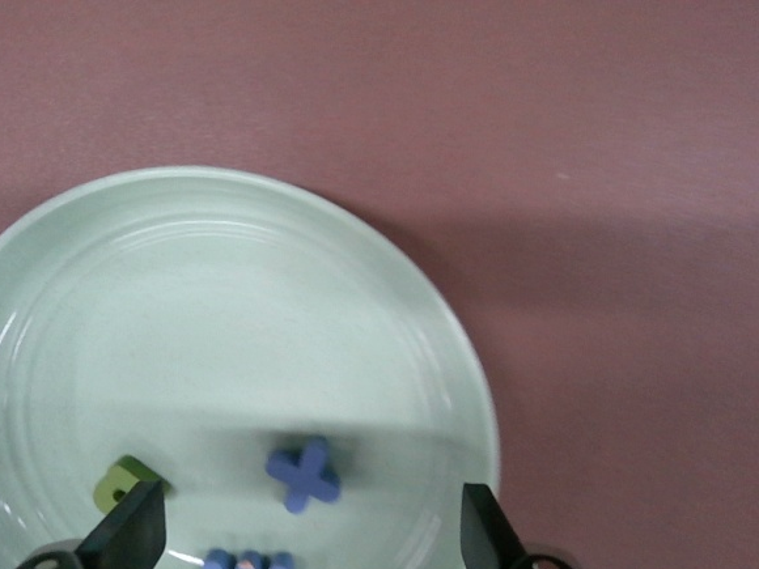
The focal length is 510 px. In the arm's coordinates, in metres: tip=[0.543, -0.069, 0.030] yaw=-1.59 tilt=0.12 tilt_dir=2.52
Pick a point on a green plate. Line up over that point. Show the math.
Green plate: at (190, 321)
Going straight down, the gripper lands at: (320, 478)
Offset right in the image ≈ -0.047 m
Offset up in the image ≈ 0.057 m
Image right, in the arm's axes = (cos(yaw), sin(yaw)) = (cos(-1.59), sin(-1.59)) = (-0.019, -1.000)
Image up, in the arm's axes = (-sin(yaw), cos(yaw)) = (1.000, -0.019)
Move = offset right × image right + offset up × image up = -0.047 × (-0.019, -1.000) + 0.057 × (1.000, -0.019) = (0.058, 0.046) m
Target = tip + move = (0.543, -0.069) + (0.058, 0.046) = (0.601, -0.023) m
Length of the move = √(0.058² + 0.046²) = 0.074 m
Lined up to begin with (within 0.02 m)? 0.074 ≥ 0.02, so no
